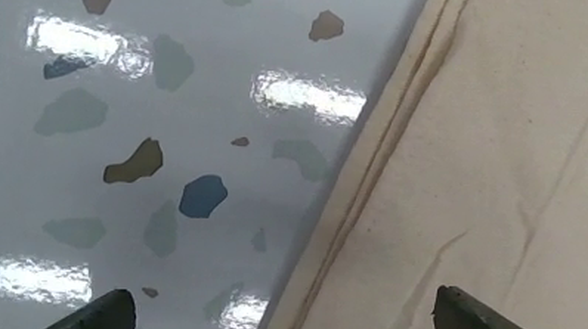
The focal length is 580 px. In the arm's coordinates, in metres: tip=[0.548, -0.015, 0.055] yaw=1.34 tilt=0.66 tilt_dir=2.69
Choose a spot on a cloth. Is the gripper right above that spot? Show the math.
Cloth: at (565, 158)
Spot straight below the gripper: (269, 251)
Offset right in the image ≈ 0.102 m
Offset up in the image ≈ 0.029 m
Image right, in the arm's axes = (cos(yaw), sin(yaw)) = (cos(1.34), sin(1.34)) = (0.229, 0.973)
Image up, in the arm's axes = (-sin(yaw), cos(yaw)) = (-0.973, 0.229)
Move = offset right × image right + offset up × image up = 0.102 × (0.229, 0.973) + 0.029 × (-0.973, 0.229) = (-0.005, 0.106) m
Goal = tip + move = (0.548, -0.015) + (-0.005, 0.106) = (0.543, 0.091) m
Distance to move = √((-0.005)² + 0.106²) = 0.106 m
Lined up (within 0.02 m)? 0.106 ≥ 0.02, so no
